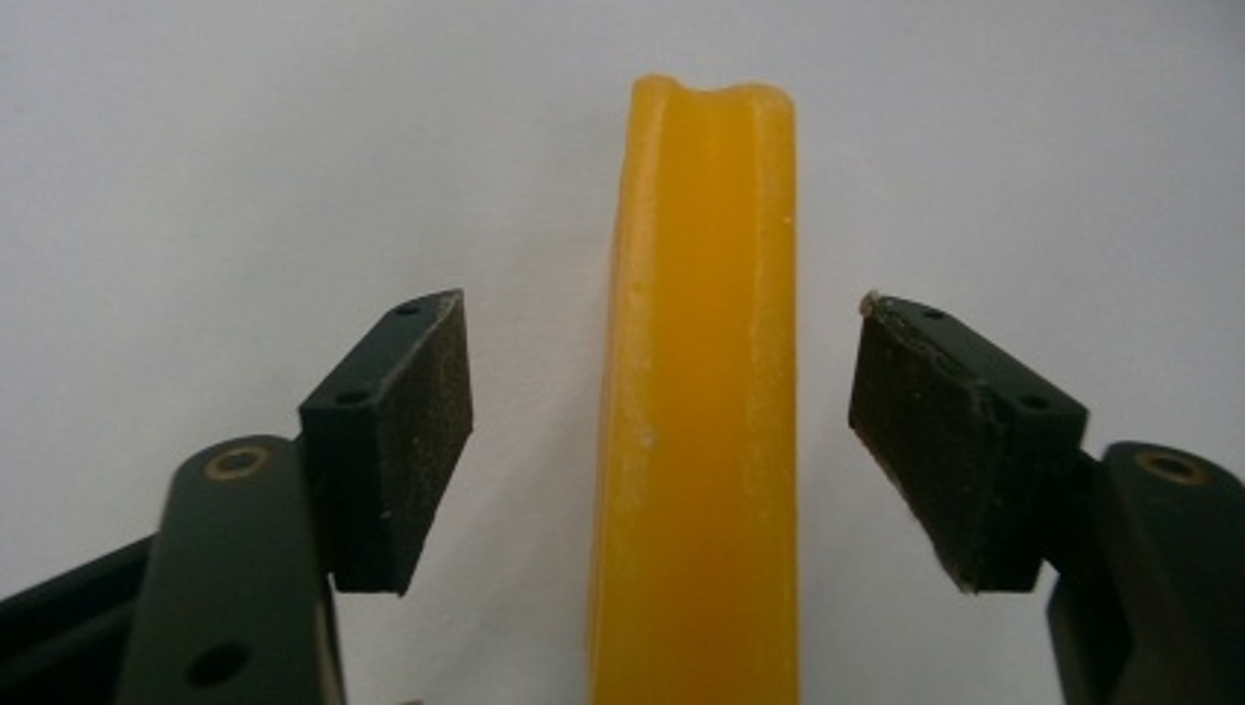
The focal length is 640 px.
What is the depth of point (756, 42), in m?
0.19
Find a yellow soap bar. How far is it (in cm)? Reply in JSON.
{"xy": [694, 638], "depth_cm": 9.6}
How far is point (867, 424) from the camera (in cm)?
10.5
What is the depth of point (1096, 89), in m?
0.20
